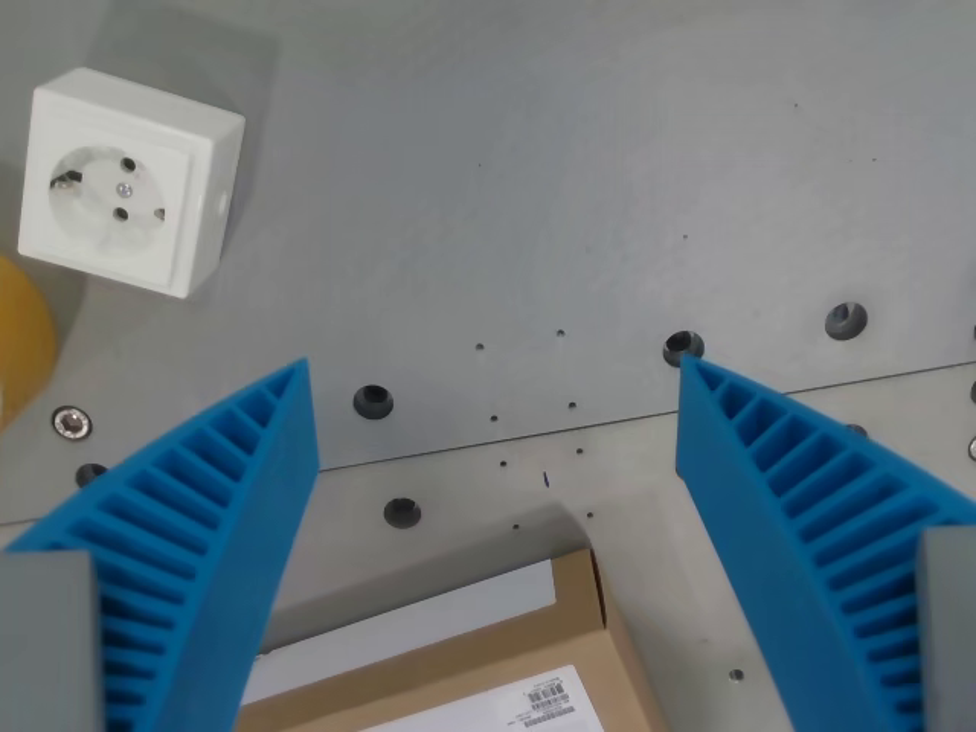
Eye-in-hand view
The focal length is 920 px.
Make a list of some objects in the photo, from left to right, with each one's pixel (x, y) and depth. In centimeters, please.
- yellow round object: [28, 333], 37.4 cm
- white power socket: [127, 182], 33.9 cm
- brown cardboard box: [583, 629], 39.8 cm

